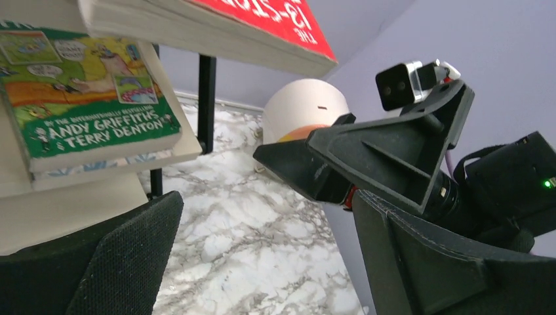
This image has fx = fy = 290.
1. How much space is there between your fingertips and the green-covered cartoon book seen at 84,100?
22.6 cm
